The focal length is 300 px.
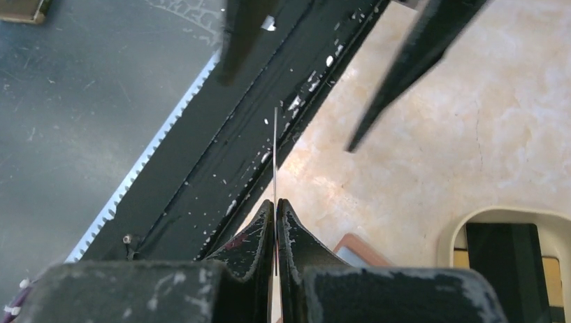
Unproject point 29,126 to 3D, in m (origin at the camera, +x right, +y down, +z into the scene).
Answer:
(-0.333, -0.045, 0.389)

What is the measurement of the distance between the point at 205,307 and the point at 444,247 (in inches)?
10.55

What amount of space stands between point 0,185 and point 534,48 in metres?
0.62

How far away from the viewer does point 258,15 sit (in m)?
0.16

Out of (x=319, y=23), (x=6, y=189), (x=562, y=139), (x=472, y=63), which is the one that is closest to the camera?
(x=562, y=139)

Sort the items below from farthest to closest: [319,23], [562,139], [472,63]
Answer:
[319,23] → [472,63] → [562,139]

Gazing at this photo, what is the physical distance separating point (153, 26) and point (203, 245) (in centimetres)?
28.2

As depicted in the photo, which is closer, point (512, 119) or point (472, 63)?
point (512, 119)

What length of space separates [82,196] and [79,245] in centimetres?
5.5

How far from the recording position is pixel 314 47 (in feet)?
1.10

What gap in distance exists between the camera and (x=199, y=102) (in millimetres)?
344

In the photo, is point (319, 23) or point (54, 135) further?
point (54, 135)

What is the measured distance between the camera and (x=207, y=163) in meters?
0.33

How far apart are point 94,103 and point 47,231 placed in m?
0.16

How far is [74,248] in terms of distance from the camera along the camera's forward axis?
0.34 meters

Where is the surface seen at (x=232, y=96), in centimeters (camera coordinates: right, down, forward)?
(-5.9, -7.2, 33.8)

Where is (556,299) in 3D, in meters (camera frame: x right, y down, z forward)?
(0.210, 0.107, 0.230)

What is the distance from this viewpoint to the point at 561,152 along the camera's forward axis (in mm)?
264

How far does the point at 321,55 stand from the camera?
1.091ft

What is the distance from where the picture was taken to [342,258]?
0.27 metres

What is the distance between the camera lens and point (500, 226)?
248 mm

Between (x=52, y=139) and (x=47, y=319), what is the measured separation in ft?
1.45

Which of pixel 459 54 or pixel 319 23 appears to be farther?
pixel 319 23
